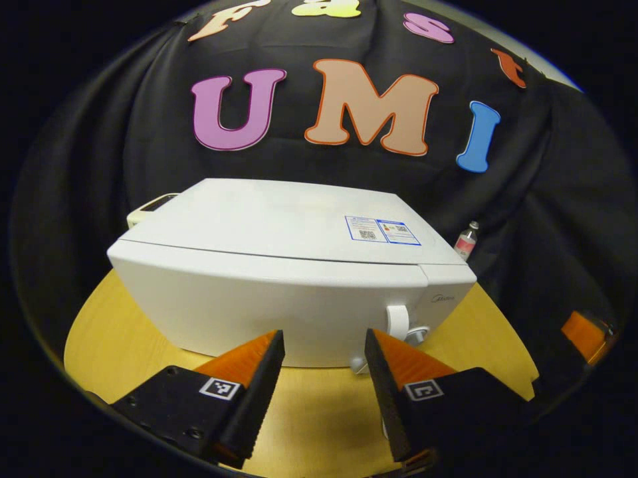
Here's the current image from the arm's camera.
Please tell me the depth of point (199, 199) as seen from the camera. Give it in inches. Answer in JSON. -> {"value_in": 10.8}
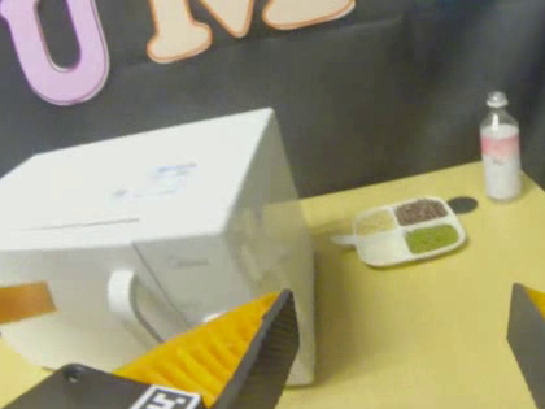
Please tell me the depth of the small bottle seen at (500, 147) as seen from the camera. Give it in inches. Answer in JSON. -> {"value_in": 19.9}
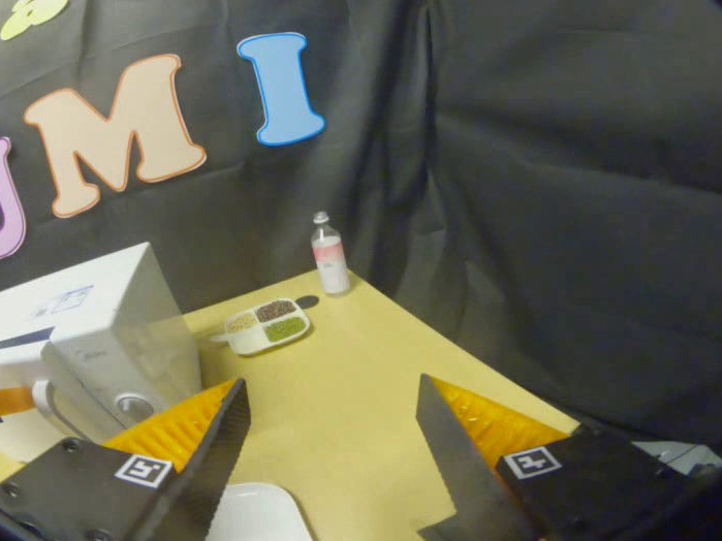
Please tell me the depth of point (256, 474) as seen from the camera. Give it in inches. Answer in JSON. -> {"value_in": 12.0}
